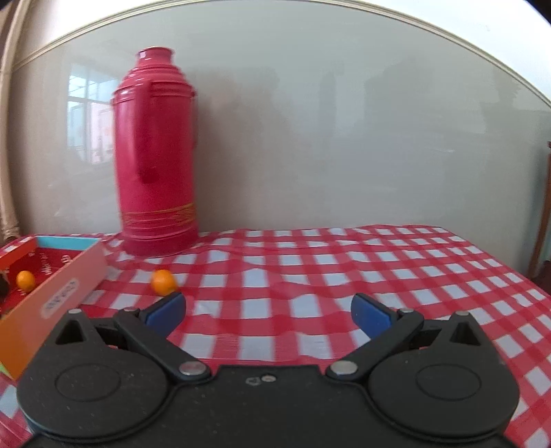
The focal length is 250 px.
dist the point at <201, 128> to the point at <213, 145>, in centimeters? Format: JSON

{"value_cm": 4.6}

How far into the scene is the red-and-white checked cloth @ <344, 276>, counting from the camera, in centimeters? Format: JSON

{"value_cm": 34.7}

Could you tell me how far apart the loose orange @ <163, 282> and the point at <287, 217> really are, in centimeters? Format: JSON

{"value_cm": 33.1}

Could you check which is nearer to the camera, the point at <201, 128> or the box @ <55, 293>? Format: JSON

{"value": "box @ <55, 293>"}

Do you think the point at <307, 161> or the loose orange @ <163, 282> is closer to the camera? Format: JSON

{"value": "loose orange @ <163, 282>"}

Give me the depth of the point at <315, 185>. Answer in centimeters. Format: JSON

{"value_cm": 53.8}

